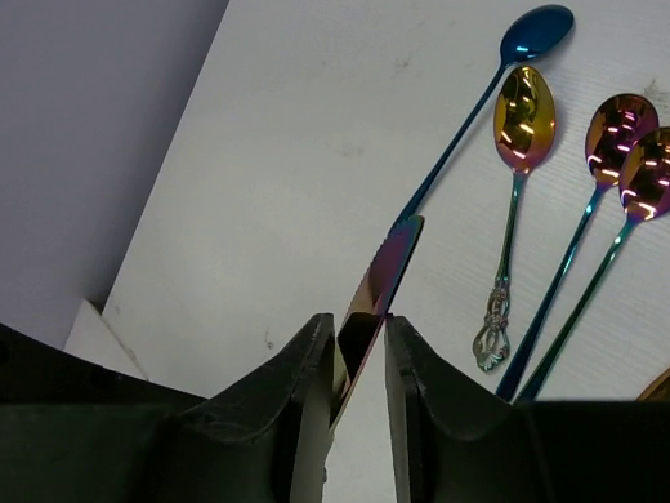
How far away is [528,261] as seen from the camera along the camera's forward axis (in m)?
0.334

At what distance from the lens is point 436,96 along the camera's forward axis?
1.312 ft

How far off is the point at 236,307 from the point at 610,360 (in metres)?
0.340

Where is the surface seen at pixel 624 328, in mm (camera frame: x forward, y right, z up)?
(292, 172, -46)

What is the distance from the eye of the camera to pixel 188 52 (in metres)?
0.635

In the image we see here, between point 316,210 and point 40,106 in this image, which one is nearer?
point 316,210

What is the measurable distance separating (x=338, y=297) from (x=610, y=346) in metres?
0.212

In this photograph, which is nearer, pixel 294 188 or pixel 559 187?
pixel 559 187

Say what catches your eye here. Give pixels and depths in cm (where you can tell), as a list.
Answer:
- blue spoon [536, 31]: 34.3 cm
- serrated blade [382, 276]
- gold spoon [526, 102]: 32.1 cm

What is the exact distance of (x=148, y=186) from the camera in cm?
67.9

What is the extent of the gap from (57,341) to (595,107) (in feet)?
2.285

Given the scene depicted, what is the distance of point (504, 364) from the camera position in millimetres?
333

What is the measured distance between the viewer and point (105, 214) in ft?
2.174

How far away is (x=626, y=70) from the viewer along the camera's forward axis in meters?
0.313

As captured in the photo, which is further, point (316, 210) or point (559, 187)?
point (316, 210)

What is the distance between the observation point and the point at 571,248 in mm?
315

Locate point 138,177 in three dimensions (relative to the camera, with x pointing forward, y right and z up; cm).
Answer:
(66.7, -25.4, 9.6)

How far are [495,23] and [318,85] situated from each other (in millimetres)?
175
